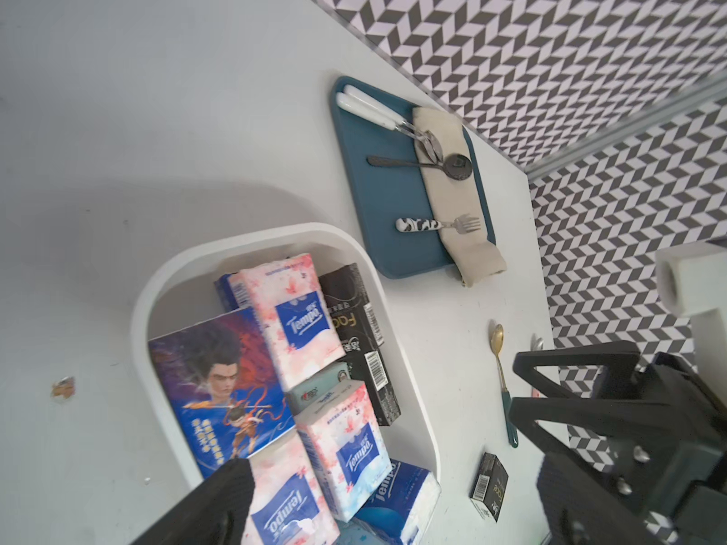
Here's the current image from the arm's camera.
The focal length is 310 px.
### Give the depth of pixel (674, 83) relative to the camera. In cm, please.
56.6 centimeters.

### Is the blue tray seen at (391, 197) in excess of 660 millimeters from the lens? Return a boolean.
False

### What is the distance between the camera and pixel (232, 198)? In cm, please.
25.1 centimeters.

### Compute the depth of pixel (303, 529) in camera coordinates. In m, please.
0.178 meters.

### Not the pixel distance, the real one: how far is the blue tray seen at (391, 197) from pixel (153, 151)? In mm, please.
242 millimeters.

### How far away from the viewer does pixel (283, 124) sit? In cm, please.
29.9 centimeters.

